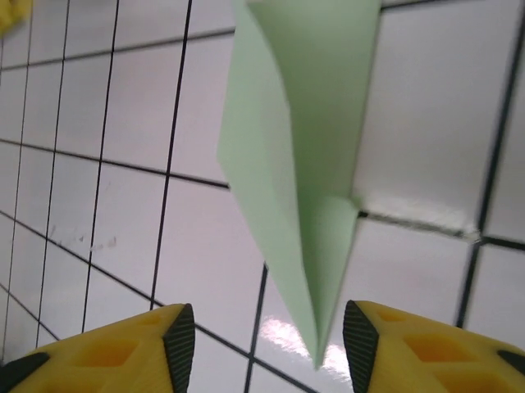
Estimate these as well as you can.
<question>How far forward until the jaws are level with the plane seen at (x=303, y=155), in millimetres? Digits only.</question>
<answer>103</answer>
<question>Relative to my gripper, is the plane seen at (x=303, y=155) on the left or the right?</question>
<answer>right</answer>
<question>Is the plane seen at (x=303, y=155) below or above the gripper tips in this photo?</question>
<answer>above</answer>
